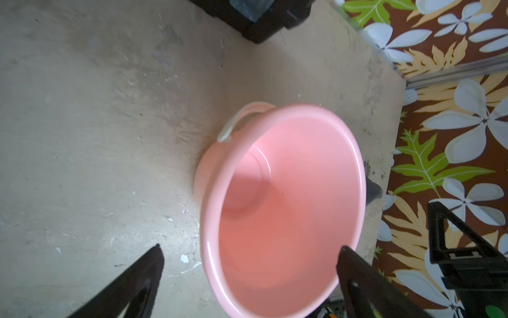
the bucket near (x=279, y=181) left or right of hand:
right
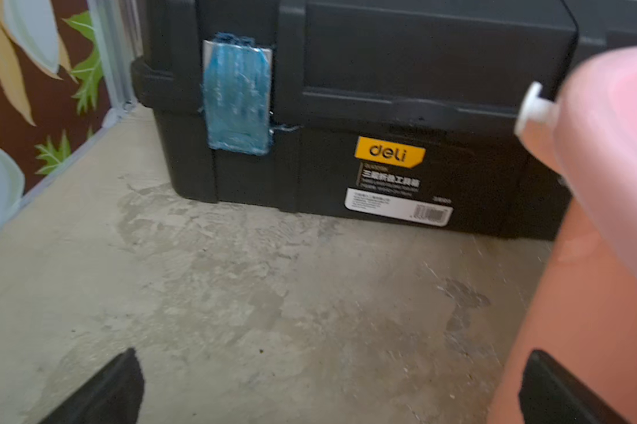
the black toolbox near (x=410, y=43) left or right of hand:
right
